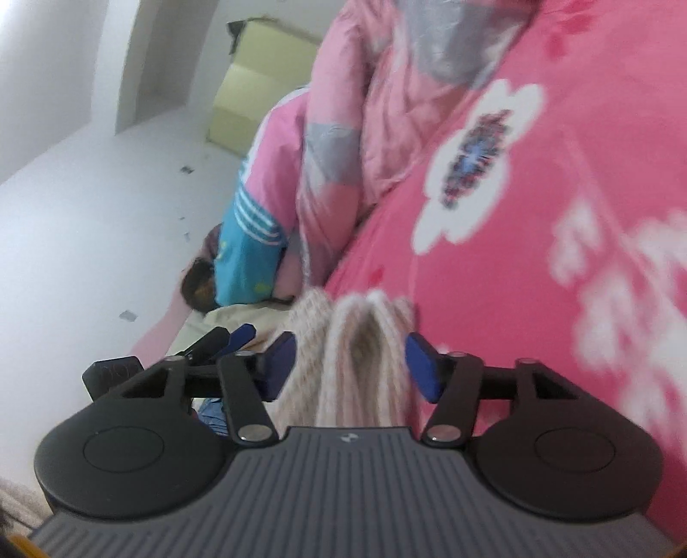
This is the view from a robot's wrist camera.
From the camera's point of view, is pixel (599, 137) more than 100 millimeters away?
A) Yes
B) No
A
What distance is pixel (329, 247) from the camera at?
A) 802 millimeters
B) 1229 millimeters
A
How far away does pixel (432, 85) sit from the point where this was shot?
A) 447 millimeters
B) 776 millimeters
A
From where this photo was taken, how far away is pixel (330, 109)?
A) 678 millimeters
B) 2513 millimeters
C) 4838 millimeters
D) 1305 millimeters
A
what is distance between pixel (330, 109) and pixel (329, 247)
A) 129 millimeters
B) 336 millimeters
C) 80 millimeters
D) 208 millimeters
B
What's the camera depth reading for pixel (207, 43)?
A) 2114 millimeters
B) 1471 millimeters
A
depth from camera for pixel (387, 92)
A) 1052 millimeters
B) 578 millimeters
B
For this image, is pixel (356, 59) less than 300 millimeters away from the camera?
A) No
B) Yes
A
